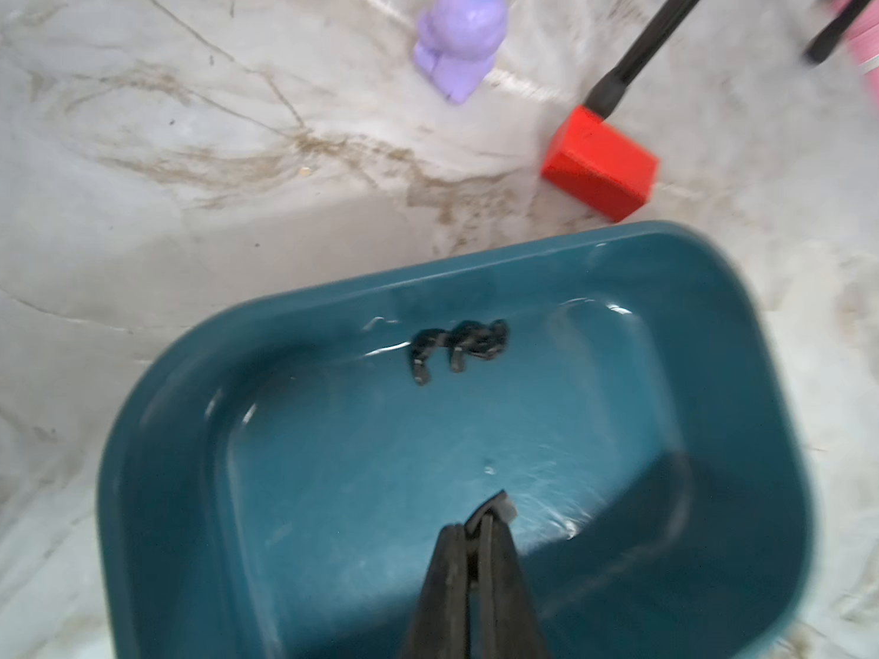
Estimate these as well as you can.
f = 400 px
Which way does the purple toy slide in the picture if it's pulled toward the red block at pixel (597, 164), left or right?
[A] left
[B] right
[B]
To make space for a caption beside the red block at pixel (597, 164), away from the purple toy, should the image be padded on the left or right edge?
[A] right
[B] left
[A]
